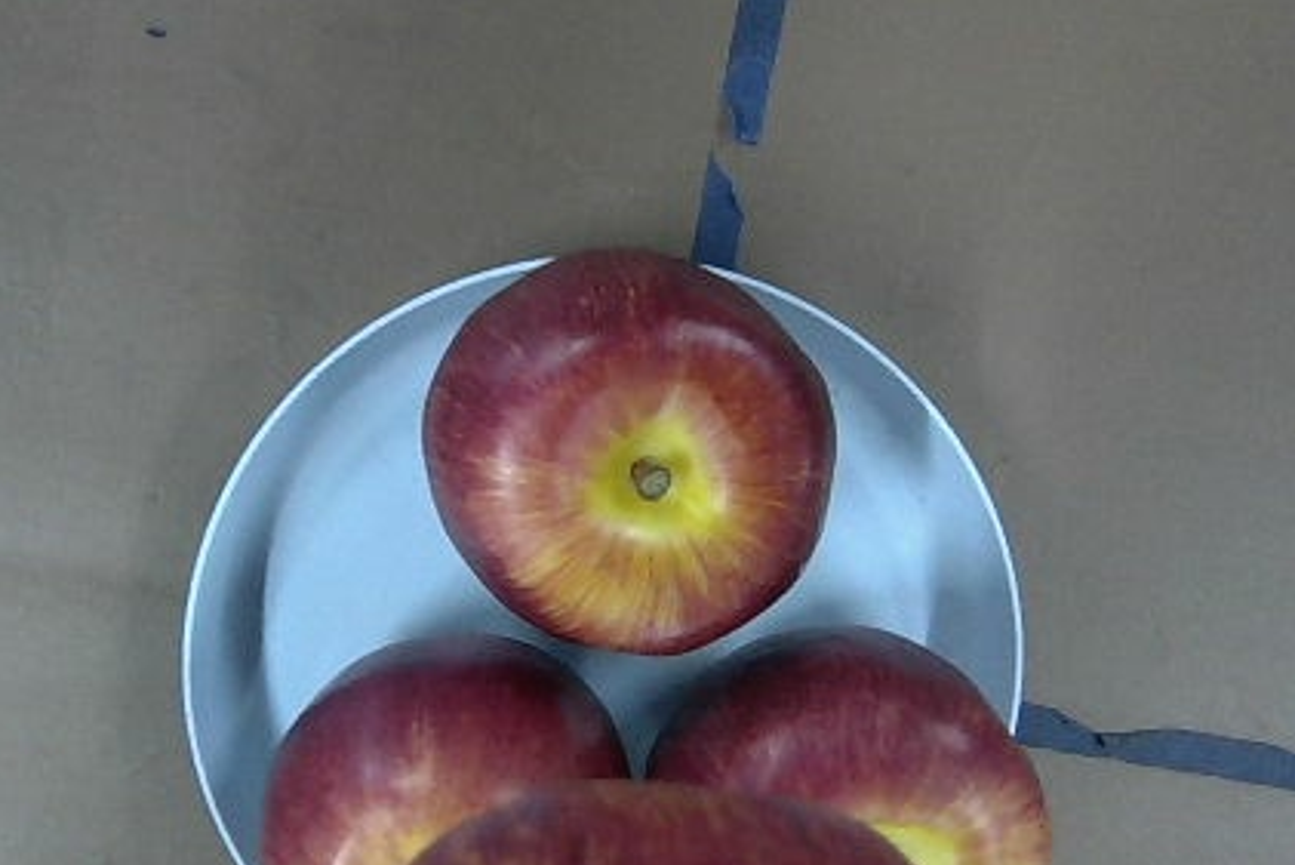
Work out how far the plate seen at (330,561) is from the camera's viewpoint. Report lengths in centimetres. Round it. Estimated at 32 cm.
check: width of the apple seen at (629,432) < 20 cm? Yes
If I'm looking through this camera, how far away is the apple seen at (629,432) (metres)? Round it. I'd say 0.25 m.
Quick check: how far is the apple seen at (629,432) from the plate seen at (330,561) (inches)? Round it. I'd say 4 in.
